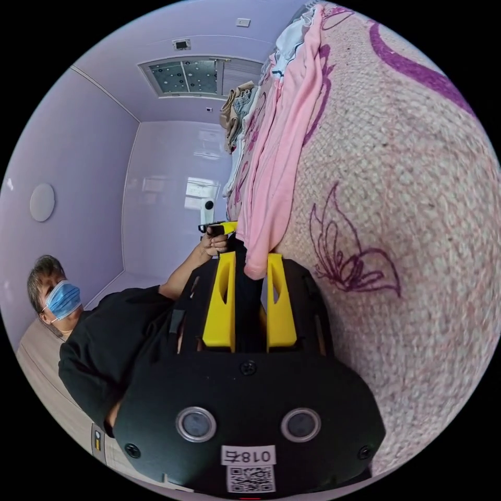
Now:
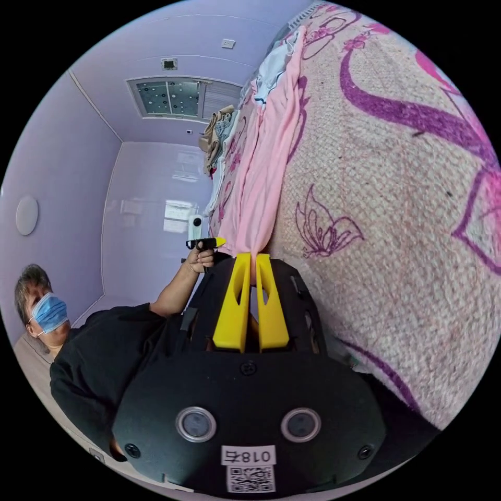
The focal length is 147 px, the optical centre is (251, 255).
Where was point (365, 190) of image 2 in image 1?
[425, 218]
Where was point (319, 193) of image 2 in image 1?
[346, 200]
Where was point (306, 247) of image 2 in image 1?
[318, 265]
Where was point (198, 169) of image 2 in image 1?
[219, 147]
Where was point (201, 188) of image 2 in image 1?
[223, 165]
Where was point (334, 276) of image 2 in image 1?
[347, 317]
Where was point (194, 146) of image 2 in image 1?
[215, 124]
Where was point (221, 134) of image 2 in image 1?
[240, 111]
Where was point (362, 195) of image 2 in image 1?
[419, 225]
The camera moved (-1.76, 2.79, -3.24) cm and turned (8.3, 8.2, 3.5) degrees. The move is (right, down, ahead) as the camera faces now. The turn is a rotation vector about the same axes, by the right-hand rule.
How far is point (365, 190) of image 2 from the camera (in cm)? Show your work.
In image 1: (425, 218)
Lens distortion: too large to triangulate
Depth: about 6.7 cm
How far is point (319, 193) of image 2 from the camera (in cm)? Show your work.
In image 1: (346, 200)
Lens distortion: too large to triangulate
Depth: about 10.4 cm
